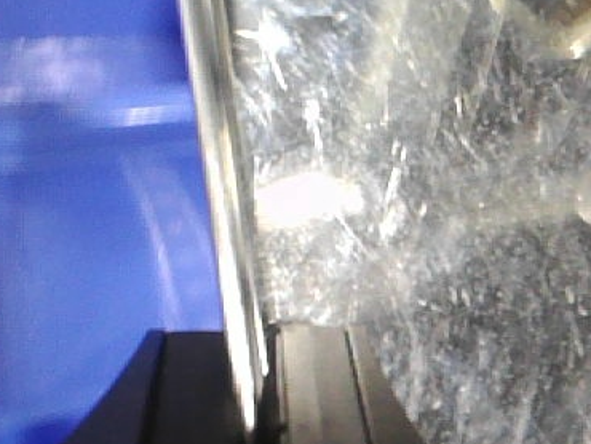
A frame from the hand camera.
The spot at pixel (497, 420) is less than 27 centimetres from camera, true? yep
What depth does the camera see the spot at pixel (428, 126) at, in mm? Depth: 199 millimetres.
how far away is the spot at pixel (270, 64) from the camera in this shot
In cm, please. Around 18.4 centimetres.
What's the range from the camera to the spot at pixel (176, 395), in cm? The spot at pixel (176, 395) sits about 9.7 centimetres away.
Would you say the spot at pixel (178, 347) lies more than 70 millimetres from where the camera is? yep
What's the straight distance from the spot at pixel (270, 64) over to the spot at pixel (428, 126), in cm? Straight line: 4.4 centimetres.
